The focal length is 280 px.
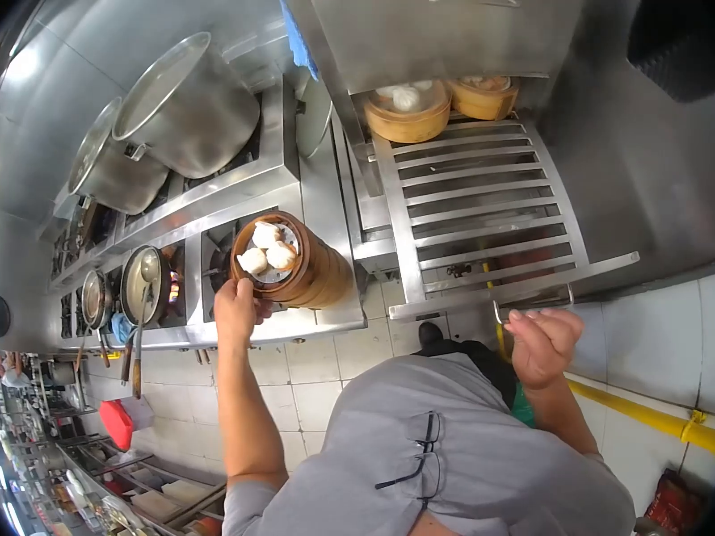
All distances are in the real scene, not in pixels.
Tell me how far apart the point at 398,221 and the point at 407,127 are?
146 mm

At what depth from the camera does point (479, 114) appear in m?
0.388

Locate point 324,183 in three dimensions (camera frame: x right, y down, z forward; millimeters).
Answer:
(-99, -255, 801)

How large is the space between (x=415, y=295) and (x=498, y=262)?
0.126m

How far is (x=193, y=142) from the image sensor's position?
0.674m

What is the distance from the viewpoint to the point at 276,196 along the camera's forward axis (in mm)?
779

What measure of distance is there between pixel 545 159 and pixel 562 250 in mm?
164

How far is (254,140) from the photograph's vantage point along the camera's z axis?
70.8 cm

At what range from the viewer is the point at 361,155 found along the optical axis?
49.8cm

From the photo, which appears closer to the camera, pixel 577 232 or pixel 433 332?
pixel 577 232

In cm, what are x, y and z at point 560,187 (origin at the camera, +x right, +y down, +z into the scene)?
(33.6, -13.5, 35.1)

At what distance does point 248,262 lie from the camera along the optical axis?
0.421 meters

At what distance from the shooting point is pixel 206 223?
0.845m

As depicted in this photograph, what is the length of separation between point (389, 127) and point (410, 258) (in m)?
0.207

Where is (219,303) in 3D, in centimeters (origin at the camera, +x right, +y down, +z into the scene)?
(-20.8, 5.3, 37.8)

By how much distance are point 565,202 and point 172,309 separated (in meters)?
1.139

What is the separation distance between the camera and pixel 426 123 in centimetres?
36.3

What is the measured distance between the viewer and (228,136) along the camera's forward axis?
69.3 cm

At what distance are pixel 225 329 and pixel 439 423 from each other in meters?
0.313
